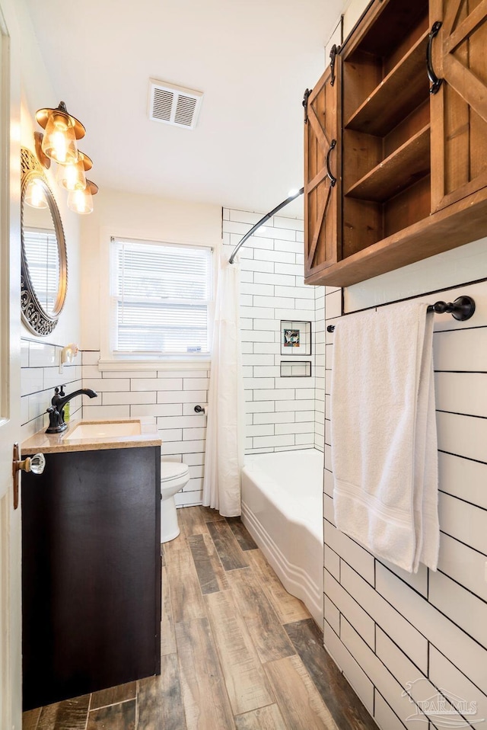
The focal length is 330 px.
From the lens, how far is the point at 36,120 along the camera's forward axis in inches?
51.6

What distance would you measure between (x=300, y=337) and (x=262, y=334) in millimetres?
400

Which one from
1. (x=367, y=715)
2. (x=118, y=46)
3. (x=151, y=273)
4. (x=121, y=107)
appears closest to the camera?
(x=367, y=715)

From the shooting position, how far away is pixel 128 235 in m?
2.62

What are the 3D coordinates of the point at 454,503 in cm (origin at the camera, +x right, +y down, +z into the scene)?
(54, 35, 84)

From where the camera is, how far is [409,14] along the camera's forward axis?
3.24ft

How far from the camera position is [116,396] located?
2623 mm

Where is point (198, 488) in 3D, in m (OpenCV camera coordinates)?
(-0.39, 1.07, 2.84)

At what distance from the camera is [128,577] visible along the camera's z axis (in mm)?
1285

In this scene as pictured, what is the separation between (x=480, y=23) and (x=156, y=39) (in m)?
1.37

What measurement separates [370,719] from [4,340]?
5.49 ft

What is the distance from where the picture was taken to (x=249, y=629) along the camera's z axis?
151cm

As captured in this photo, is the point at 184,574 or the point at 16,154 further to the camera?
the point at 184,574

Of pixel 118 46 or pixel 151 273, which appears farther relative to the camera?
pixel 151 273

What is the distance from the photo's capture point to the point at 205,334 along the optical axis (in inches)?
113

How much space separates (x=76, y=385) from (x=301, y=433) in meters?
1.93

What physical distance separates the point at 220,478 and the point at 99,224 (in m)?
2.22

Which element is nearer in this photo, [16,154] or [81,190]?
[16,154]

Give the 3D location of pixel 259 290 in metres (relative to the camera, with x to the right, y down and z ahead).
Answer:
(0.15, -0.66, 2.89)

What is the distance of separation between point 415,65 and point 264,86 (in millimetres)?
1043

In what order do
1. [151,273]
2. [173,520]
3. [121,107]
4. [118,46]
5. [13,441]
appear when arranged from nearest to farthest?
[13,441]
[118,46]
[121,107]
[173,520]
[151,273]

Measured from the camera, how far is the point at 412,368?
34.5 inches

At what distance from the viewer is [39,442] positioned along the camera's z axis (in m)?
1.29
